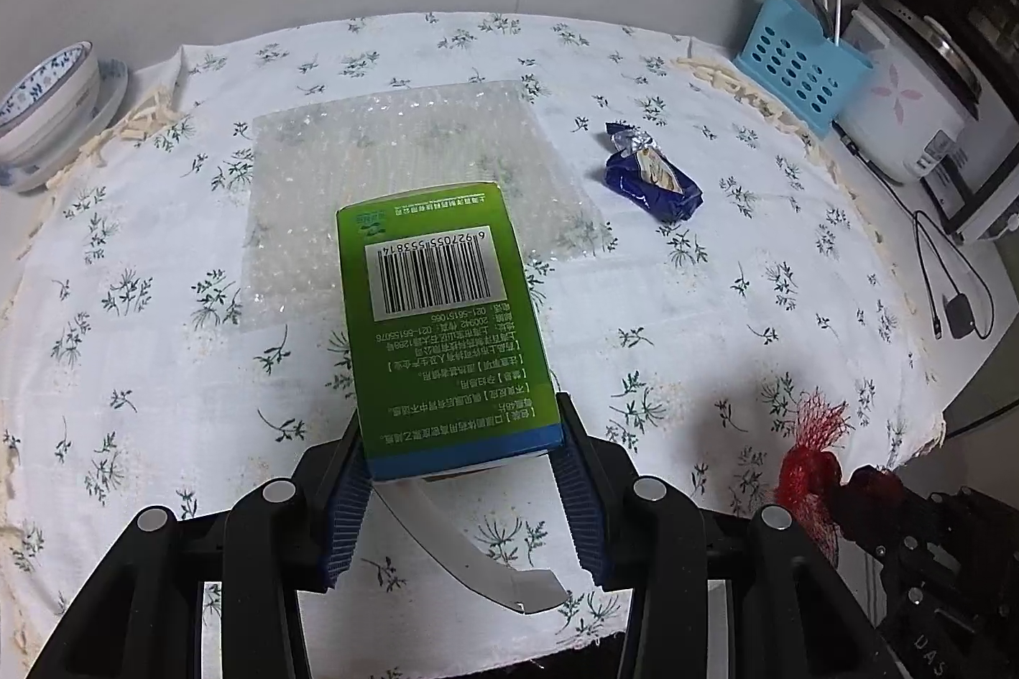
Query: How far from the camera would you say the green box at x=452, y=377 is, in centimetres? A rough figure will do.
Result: roughly 10 cm
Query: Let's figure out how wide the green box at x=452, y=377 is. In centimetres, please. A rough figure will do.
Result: roughly 4 cm
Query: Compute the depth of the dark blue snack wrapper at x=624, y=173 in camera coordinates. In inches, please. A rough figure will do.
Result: roughly 12 in
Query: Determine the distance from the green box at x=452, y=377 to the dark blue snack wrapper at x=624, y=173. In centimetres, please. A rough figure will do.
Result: roughly 25 cm
